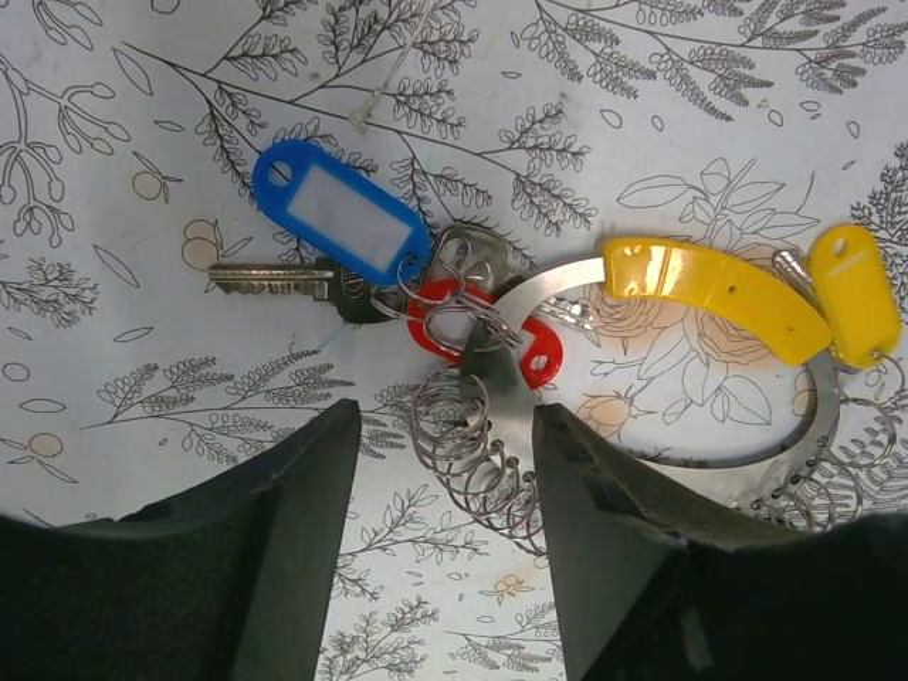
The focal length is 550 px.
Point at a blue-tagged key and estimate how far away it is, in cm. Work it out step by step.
Position in the image: (341, 213)
Endpoints: (258, 159), (424, 268)
Span in pixels = sqrt((424 - 258)**2 + (268 - 159)**2) = 199 px
Real span ~ 5.0 cm
Depth = focal length * real span / span in pixels = 550 * 5.0 / 199 = 13.8 cm
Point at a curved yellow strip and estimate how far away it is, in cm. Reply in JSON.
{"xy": [710, 284], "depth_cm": 15.9}
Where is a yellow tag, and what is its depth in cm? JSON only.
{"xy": [856, 291], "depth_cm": 16.8}
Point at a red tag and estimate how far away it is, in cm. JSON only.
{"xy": [539, 349], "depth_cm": 16.3}
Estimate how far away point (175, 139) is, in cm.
13.4
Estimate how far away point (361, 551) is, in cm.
18.1
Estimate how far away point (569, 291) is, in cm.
16.0
